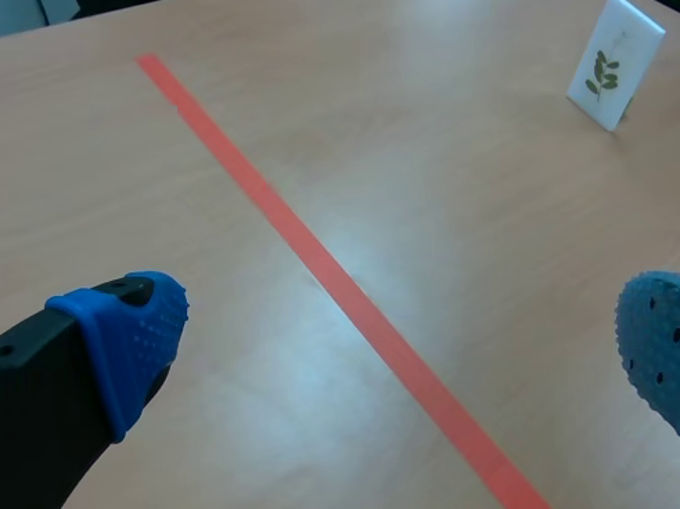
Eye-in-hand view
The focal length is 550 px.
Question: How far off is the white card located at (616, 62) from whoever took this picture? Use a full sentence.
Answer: The camera sees the white card located at (616, 62) at a depth of 45 centimetres.

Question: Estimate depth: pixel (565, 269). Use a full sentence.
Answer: From the lens, pixel (565, 269) is about 38 centimetres away.

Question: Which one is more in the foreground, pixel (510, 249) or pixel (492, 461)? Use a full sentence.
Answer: Between pixel (510, 249) and pixel (492, 461), the one closer to the camera is pixel (492, 461).

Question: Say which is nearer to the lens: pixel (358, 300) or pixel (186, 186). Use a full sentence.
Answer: Measured from the camera, the closer of pixel (358, 300) and pixel (186, 186) is pixel (358, 300).

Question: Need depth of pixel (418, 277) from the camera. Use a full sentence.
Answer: In camera coordinates, pixel (418, 277) has a depth of 37 centimetres.

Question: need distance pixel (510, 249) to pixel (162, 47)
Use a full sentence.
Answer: Pixel (510, 249) and pixel (162, 47) sit about 37 centimetres from each other.

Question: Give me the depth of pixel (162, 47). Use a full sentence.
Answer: The estimated depth of pixel (162, 47) from the camera is 52 centimetres.

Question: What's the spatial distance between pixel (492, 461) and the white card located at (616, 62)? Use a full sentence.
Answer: The real-world distance between pixel (492, 461) and the white card located at (616, 62) is approximately 36 centimetres.

